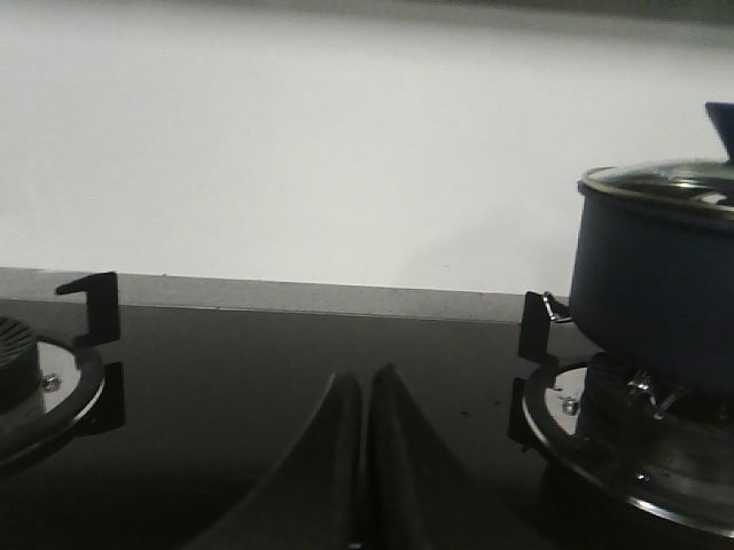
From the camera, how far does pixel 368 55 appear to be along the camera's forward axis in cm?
52.3

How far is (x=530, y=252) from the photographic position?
0.582 m

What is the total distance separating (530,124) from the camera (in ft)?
1.794

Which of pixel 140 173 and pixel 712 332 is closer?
pixel 712 332

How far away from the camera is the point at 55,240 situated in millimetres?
563

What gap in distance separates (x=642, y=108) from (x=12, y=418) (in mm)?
562

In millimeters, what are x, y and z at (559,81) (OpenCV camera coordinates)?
(181, -161, 538)

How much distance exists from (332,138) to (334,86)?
0.047 metres

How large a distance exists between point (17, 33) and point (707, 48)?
632 millimetres

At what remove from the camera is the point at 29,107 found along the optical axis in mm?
525

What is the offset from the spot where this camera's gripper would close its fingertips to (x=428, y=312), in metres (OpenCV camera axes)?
(0.056, 0.022, 0.406)

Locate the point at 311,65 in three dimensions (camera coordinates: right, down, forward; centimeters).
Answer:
(-5.2, -17.2, 52.3)

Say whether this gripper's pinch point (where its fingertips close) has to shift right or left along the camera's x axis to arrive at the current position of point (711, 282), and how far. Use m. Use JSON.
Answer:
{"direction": "right", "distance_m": 0.148}

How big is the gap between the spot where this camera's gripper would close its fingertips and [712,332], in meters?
0.201

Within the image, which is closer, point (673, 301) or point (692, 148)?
point (673, 301)

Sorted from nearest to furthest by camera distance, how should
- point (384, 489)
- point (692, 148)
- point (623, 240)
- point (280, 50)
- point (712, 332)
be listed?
point (384, 489), point (712, 332), point (623, 240), point (280, 50), point (692, 148)

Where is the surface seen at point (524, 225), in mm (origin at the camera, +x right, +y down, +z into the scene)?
(159, -28, 574)

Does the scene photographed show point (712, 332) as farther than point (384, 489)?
Yes

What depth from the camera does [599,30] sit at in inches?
20.81

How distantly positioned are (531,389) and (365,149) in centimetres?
28.2

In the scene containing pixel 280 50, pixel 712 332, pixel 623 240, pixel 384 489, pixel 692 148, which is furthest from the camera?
pixel 692 148

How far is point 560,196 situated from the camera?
0.567m

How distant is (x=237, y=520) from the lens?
0.210 feet

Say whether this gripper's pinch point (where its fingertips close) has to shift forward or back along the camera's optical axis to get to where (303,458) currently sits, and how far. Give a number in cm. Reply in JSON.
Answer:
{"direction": "back", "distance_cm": 3.7}

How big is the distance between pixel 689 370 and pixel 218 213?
43.1 cm

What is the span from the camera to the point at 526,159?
1.823ft

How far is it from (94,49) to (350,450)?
21.20 inches
